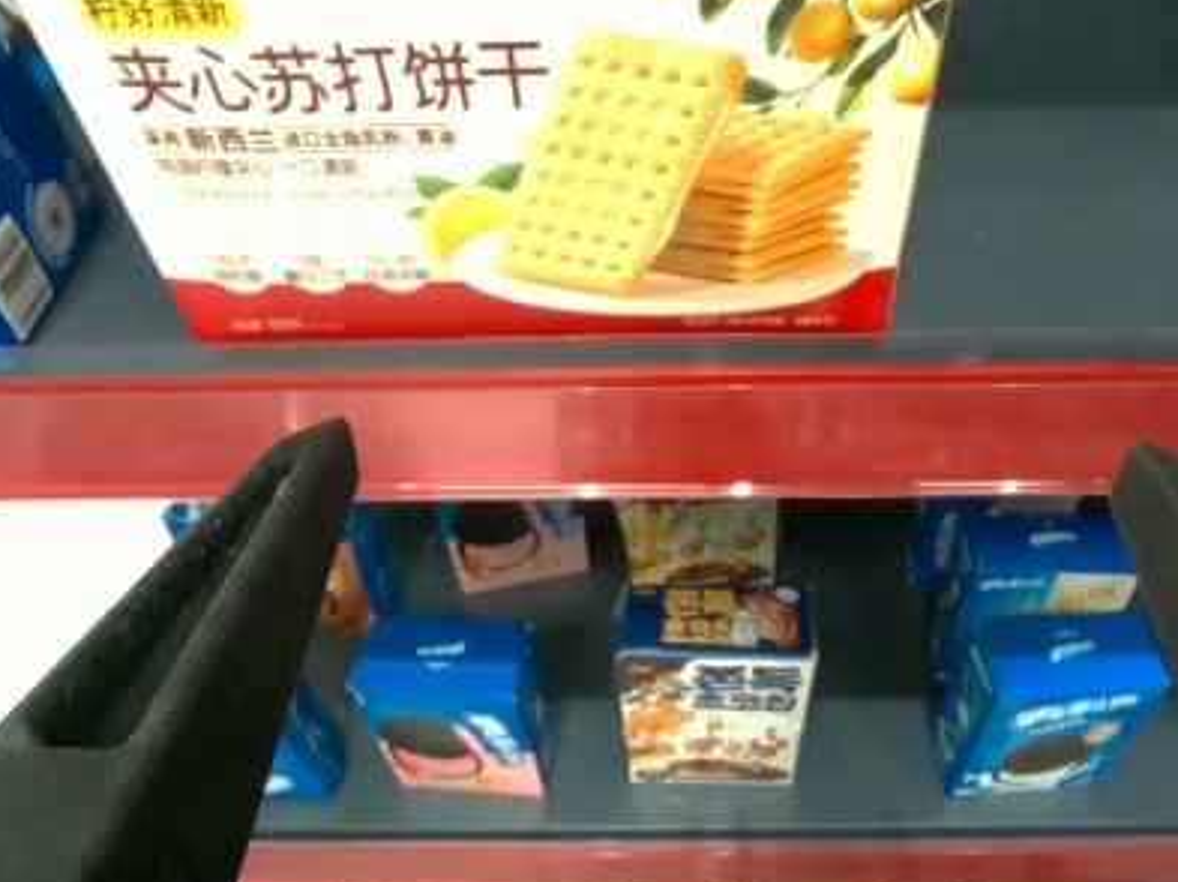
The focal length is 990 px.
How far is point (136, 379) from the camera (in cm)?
28.8
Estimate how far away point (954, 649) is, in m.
0.614
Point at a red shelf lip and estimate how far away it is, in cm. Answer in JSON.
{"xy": [1146, 862], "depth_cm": 61.7}
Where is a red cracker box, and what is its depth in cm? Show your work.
Position in the image: (433, 151)
Opposite edges: (100, 154), (918, 154)
Size in the image = 918 - 100 = 818 px
Actual size ≈ 20.2 cm
Distance = focal length × actual size / size in the image = 990 × 20.2 / 818 = 24.4 cm
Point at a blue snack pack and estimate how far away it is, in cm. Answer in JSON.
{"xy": [1059, 676], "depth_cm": 53.4}
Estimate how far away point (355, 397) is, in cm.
28.8
